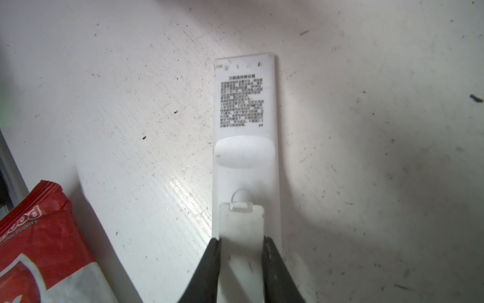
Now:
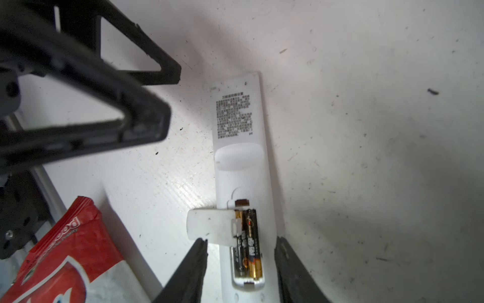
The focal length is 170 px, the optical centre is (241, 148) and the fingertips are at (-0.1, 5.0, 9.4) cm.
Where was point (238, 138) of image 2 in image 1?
[244, 129]
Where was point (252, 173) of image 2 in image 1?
[258, 172]
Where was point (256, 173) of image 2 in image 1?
[263, 173]
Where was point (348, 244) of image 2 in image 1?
[362, 266]
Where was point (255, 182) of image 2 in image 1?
[261, 184]
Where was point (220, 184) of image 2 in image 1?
[219, 183]
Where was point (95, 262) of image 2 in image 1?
[56, 264]
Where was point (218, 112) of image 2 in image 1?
[223, 95]
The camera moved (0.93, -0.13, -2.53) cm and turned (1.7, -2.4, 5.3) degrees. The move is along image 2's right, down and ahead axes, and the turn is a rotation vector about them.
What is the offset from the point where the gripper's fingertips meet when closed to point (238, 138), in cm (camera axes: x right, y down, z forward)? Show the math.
Match in image 1: (244, 129)
Lens distortion: small
Without the rotation = (244, 129) rotated by (-1.7, 2.4, -5.3) degrees = (250, 134)
Disparity in x = 250 − 238 = 12 px
Pixels from centre = 250 − 241 = 9 px
Depth = (focal length × move right − pixels from centre × move ahead) / disparity = (170 × 0.93 − 9 × (-2.53)) / 12 = (158.1 − (-22.77)) / 12 = 180.87 / 12 = 15.1 cm
Right of the camera = (x − centre x) × depth / focal length = (238 − 241) × 15.1 / 170 = -0.3 cm
Down from the camera = (y − centre y) × depth / focal length = (138 − 148) × 15.1 / 170 = -0.9 cm
From the fingertips = (right, down, depth) − fingertips = (-0.3, -0.9, 15.1) − (-0.1, 5.0, 9.4) = (-0.2, -5.9, 5.7) cm
Would closing now pinch that exact spot? no
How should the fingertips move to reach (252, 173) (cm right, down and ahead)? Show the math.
Match in image 1: (258, 172)
Lens distortion: small
Without the rotation = (258, 172) rotated by (-1.7, 2.4, -5.3) degrees = (268, 175)
Disparity in x = 268 − 252 = 16 px
Pixels from centre = 268 − 241 = 27 px
Depth = (focal length × move right − pixels from centre × move ahead) / disparity = (170 × 0.93 − 27 × (-2.53)) / 16 = (158.1 − (-68.31)) / 16 = 226.41 / 16 = 14.2 cm
Right of the camera ≈ 0.9 cm
Down from the camera ≈ 1.9 cm
From the fingertips = (right, down, depth) − fingertips = (0.9, 1.9, 14.2) − (-0.1, 5.0, 9.4) = (1.0, -3.1, 4.8) cm
Would closing now pinch that exact spot? no
